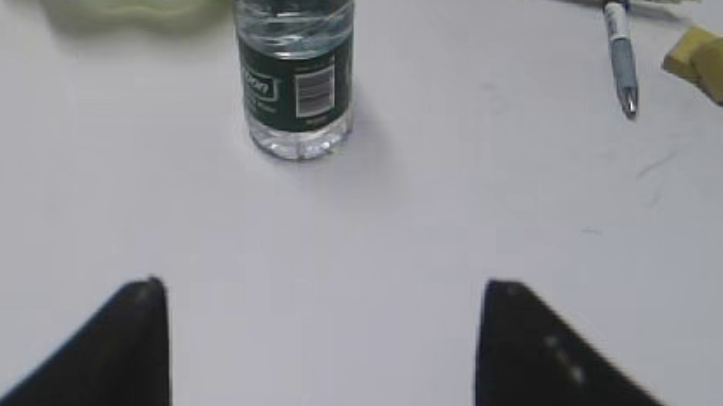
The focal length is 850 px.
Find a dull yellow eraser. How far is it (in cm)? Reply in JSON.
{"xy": [678, 60], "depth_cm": 48.1}
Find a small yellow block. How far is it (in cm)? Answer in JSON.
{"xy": [722, 68], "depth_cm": 45.9}
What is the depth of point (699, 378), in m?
0.364
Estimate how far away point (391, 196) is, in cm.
43.4
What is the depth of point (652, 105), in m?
0.471
